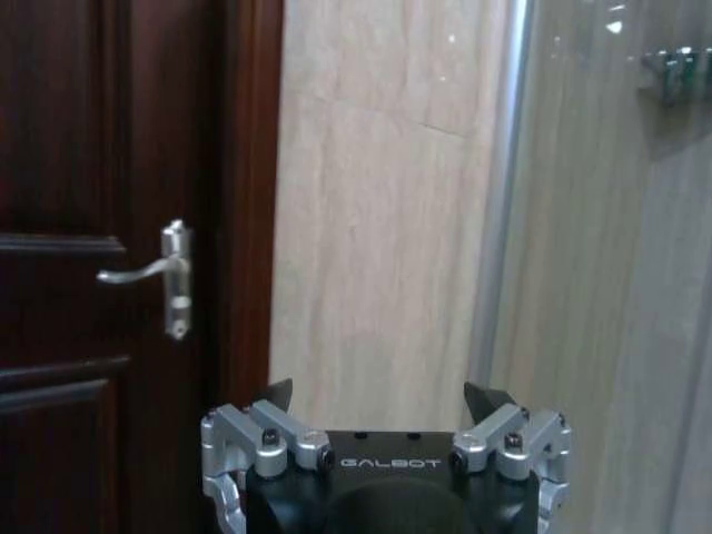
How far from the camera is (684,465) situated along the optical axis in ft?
3.749

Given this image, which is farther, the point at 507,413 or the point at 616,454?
the point at 616,454

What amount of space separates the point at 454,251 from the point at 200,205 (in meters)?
0.512

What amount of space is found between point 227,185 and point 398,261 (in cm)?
33.7

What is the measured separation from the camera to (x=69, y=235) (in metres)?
0.521

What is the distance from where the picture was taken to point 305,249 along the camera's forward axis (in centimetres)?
60.9

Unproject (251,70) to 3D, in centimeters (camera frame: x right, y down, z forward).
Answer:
(-15.4, -21.1, 51.1)

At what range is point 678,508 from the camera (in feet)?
3.778

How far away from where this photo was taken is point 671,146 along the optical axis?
3.908 ft

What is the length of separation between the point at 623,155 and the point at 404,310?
2.875ft

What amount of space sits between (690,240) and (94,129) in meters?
1.559

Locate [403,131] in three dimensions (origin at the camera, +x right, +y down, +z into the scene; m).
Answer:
(0.079, -0.196, 0.684)

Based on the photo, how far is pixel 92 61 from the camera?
50.6 cm

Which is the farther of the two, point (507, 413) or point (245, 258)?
point (245, 258)

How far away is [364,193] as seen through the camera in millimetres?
657

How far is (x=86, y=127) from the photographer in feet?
1.678

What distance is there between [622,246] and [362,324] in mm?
1023

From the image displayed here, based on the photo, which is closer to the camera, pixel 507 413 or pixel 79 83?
pixel 507 413

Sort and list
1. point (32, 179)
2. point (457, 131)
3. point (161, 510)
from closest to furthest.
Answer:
point (32, 179), point (161, 510), point (457, 131)

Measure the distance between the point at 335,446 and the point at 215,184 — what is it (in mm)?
501

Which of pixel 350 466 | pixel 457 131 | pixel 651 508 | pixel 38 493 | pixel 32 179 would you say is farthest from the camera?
pixel 651 508

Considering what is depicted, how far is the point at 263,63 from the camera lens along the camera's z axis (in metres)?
0.515

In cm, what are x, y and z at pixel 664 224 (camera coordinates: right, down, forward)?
(100.5, -11.5, 119.9)
